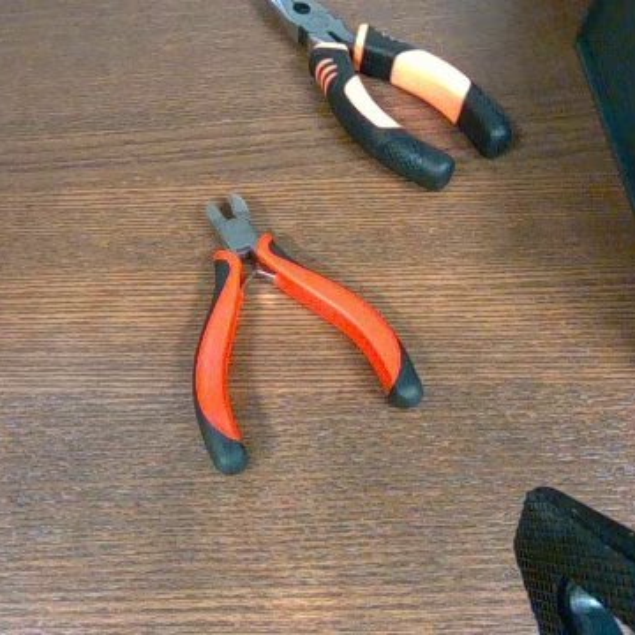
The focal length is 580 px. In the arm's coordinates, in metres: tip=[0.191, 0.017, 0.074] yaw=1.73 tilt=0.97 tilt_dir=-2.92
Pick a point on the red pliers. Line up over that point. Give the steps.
Red pliers: pixel (327, 298)
Going straight down, the gripper lands at: (270, 573)
Gap right in the picture ≈ 0.021 m
Gap up in the picture ≈ 0.088 m
Picture right, in the arm's axes = (cos(yaw), sin(yaw)) = (cos(1.73), sin(1.73)) = (-0.159, 0.987)
Picture up, in the arm's axes = (-sin(yaw), cos(yaw)) = (-0.987, -0.159)
Move = gap right × picture right + gap up × picture up = 0.021 × (-0.159, 0.987) + 0.088 × (-0.987, -0.159) = (-0.090, 0.007) m
Target = tip + move = (0.191, 0.017) + (-0.090, 0.007) = (0.101, 0.024) m
Distance to move = √((-0.090)² + 0.007²) = 0.090 m
Already lined up (within 0.02 m)? 0.090 ≥ 0.02, so no
